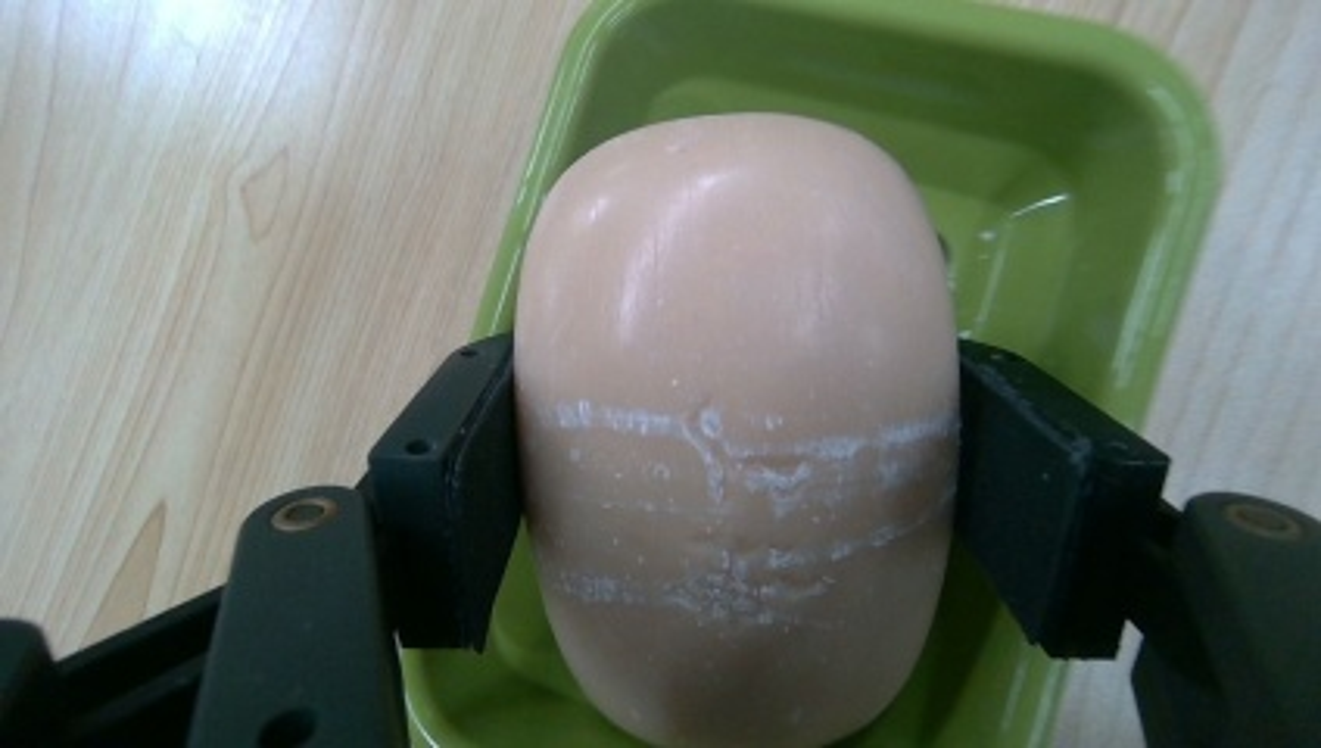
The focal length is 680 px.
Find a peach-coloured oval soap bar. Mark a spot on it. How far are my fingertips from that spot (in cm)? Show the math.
Where the fingertips would meet: at (721, 386), depth: about 11.2 cm
Peach-coloured oval soap bar: at (736, 372), depth: about 6.7 cm
Forward = object depth - fingertip depth = 6.7 - 11.2 = -4.5 cm
Right of the fingertips: about -0.2 cm
Down from the fingertips: about -0.2 cm
Straight-line distance = sqrt(forward^2 + right^2 + down^2) = sqrt((-4.5)^2 + (-0.2)^2 + (-0.2)^2) = 4.5 cm
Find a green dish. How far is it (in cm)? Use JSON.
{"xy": [1039, 119], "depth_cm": 10.2}
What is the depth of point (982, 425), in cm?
7.9
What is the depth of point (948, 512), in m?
0.079
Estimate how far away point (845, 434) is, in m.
0.068
